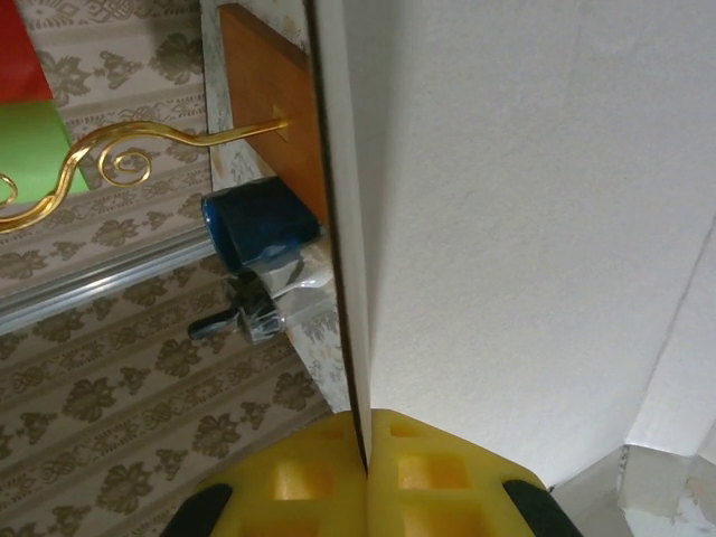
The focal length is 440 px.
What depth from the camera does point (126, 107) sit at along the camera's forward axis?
0.53 meters

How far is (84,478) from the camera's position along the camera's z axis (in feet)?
1.97

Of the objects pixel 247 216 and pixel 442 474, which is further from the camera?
pixel 247 216

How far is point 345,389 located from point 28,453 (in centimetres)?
45.3

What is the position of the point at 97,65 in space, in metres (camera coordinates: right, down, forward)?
(-0.285, -0.219, 0.466)

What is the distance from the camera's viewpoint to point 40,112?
0.34 m

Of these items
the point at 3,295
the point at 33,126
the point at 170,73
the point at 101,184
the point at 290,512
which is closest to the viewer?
the point at 290,512

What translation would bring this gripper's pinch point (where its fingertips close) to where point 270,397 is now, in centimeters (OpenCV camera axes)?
(-15.0, 17.6, 61.9)

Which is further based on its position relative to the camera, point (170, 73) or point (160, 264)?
point (160, 264)

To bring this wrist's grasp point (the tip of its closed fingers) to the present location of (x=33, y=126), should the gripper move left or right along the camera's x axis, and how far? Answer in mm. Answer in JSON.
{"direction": "left", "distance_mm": 256}

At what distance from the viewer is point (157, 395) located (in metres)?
0.67

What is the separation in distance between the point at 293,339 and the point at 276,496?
0.60m

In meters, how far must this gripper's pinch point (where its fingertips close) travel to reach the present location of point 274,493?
0.03

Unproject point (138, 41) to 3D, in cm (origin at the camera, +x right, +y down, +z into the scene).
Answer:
(-24.3, -24.6, 47.0)

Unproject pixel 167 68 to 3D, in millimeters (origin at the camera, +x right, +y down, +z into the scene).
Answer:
(-230, -237, 514)

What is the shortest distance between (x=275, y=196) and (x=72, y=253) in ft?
1.50

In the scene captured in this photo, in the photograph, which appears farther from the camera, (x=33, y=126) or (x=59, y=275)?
(x=59, y=275)

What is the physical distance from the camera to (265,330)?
0.35 m

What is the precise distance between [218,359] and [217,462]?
0.523 ft

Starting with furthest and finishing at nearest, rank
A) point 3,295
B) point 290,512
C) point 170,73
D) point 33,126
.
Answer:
1. point 3,295
2. point 170,73
3. point 33,126
4. point 290,512

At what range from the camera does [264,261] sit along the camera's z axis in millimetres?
384

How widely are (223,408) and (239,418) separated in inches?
1.22

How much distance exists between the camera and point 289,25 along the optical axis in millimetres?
331

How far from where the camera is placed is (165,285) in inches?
30.10

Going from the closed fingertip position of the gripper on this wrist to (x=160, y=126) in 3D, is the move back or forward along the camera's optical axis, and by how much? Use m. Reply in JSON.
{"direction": "forward", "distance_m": 0.216}

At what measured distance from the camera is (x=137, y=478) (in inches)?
24.18

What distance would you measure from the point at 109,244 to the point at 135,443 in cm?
31.3
